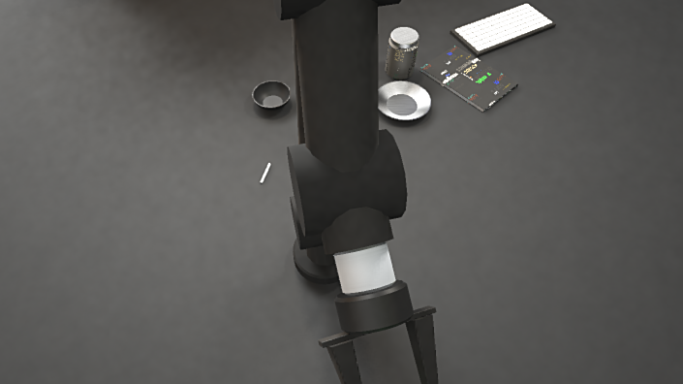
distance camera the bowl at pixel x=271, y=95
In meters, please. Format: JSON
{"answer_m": 1.20}

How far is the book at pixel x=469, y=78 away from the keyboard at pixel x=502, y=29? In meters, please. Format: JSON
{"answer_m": 0.25}

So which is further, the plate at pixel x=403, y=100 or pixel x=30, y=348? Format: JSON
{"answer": "plate at pixel x=403, y=100"}

